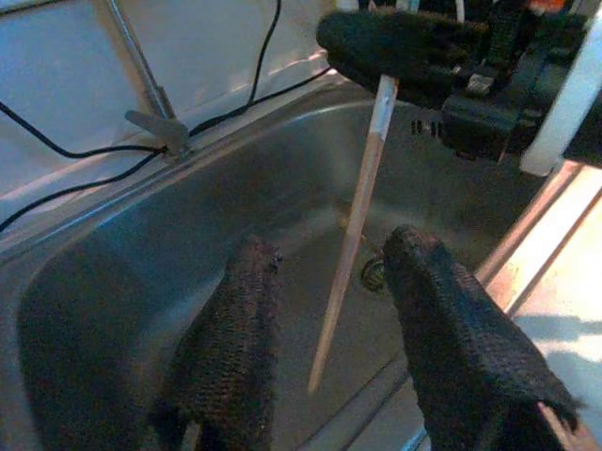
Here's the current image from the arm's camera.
[request] Of point (x=233, y=223) and point (x=239, y=255), which lies nearer to the camera?
(A) point (x=239, y=255)
(B) point (x=233, y=223)
[reply] (A)
[request] In this picture, how far from the camera is point (x=576, y=272)?
(A) 7.6in
(B) 30.5in
(C) 12.1in
(D) 19.2in
[reply] (A)
[request] If I'm looking through this camera, how far away is point (x=535, y=76)?
(A) 4.9in
(B) 2.9in
[reply] (A)
